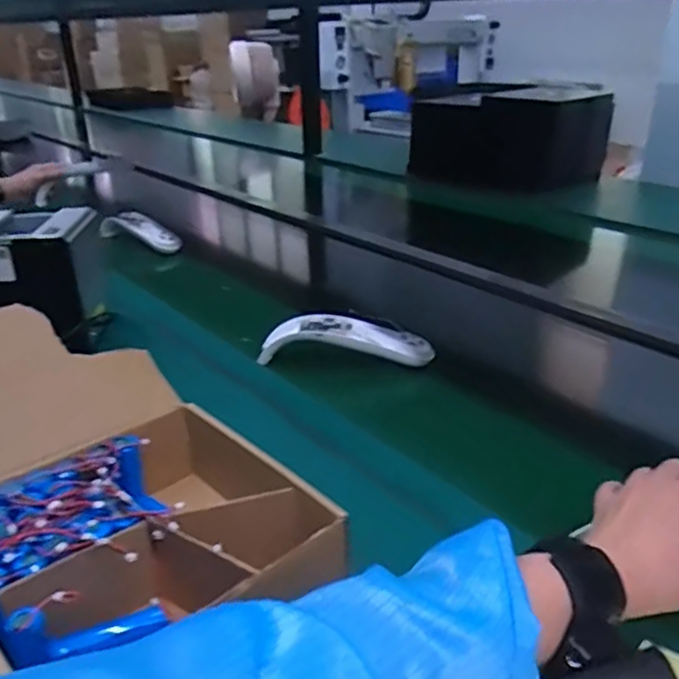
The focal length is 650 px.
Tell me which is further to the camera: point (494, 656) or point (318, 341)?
point (318, 341)

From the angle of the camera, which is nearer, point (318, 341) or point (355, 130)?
point (318, 341)

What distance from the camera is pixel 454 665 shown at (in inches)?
10.41

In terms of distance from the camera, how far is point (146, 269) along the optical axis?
116.4 cm

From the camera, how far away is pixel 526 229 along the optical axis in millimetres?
1674

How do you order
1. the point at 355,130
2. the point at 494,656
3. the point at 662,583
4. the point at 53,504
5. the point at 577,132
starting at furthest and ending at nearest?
1. the point at 355,130
2. the point at 577,132
3. the point at 53,504
4. the point at 662,583
5. the point at 494,656

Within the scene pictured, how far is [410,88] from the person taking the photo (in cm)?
253.6

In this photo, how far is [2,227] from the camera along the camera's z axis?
2.523 ft

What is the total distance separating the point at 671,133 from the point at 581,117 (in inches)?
9.95

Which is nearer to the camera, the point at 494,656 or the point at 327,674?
the point at 327,674

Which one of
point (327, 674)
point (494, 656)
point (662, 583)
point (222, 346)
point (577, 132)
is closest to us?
point (327, 674)

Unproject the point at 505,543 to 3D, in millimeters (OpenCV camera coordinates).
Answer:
(82, 100, 321)

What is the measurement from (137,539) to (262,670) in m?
0.21

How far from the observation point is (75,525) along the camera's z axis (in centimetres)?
41.1

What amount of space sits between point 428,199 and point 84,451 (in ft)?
4.37

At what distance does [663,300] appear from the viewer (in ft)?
5.84

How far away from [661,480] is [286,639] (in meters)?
0.28

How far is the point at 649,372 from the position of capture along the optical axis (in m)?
1.91

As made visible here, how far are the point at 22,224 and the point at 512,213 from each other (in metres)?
1.19

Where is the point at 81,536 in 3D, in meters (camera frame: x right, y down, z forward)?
(-0.158, 0.121, 0.400)

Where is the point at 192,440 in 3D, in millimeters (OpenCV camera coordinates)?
(-125, 86, 555)

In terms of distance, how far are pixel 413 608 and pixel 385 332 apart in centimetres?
49.9

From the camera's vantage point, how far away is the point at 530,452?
0.81m
